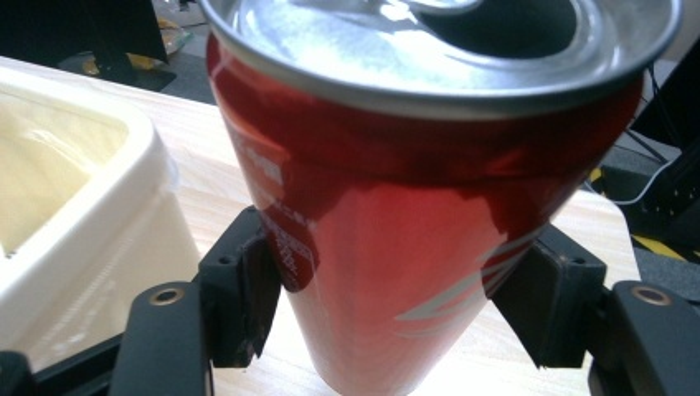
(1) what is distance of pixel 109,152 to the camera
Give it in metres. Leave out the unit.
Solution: 0.178
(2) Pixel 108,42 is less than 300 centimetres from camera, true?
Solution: yes
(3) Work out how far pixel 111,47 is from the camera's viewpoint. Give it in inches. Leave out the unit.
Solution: 53.0
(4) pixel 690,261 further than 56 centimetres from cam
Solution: yes
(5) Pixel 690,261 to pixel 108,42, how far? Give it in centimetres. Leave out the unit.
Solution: 218.4
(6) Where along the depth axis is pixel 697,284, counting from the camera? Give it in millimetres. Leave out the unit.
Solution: 1127
